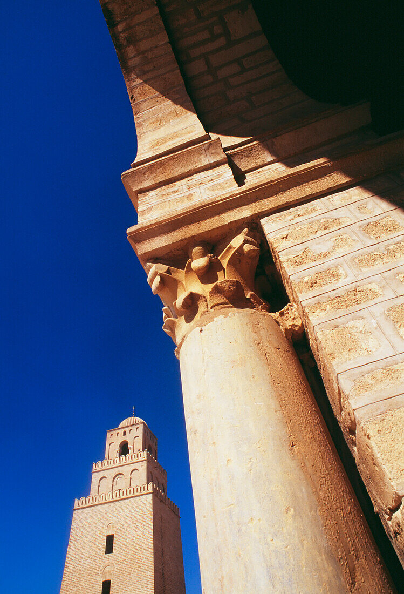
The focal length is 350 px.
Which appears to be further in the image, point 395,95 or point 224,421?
point 395,95

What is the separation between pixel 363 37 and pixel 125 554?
23.1 m

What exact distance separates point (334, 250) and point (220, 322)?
0.61m

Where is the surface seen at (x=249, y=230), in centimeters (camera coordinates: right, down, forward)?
(28, -38, 205)

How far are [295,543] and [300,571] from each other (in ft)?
0.20

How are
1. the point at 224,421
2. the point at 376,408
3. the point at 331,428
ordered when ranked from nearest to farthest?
the point at 376,408, the point at 224,421, the point at 331,428

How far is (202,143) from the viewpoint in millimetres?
2449

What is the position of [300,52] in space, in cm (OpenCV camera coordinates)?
(77, -191, 278)

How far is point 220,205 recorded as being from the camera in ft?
6.89

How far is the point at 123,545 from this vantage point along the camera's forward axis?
1917 cm

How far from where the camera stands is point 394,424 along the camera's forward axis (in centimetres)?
100

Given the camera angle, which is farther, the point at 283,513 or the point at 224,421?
the point at 224,421

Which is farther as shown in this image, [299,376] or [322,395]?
[322,395]

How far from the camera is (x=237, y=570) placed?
1.01 m

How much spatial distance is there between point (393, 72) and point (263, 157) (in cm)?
92

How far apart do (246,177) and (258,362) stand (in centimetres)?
140

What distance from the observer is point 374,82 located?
2.30m

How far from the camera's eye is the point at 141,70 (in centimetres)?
310

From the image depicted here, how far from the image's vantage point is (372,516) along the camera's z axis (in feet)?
4.79

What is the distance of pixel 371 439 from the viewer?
1.00 meters

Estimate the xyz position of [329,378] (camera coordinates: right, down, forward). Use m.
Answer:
(0.46, 0.29, 1.26)

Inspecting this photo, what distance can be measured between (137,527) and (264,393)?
73.1ft

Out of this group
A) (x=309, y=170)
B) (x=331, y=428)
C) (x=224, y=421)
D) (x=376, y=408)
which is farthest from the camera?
(x=309, y=170)
